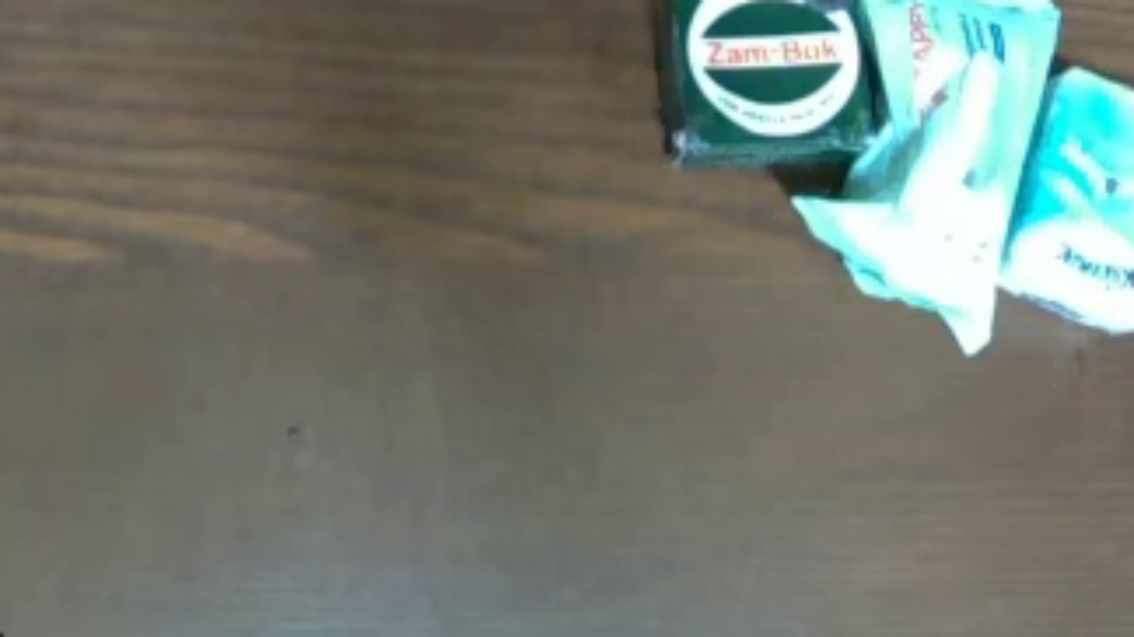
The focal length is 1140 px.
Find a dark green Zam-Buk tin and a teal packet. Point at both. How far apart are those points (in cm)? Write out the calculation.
Dark green Zam-Buk tin: at (771, 92), depth ≈ 36.0 cm
Teal packet: at (1121, 138), depth ≈ 36.5 cm
Offset across the image ≈ 11.5 cm
Depth offset = 36.5 − 36.0 = 0.5 cm
Total distance = √(offset across the image² + depth offset²) = √(11.5² + 0.5²) = 11.5 cm
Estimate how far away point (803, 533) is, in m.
0.365
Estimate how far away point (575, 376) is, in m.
0.365
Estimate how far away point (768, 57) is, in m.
0.362
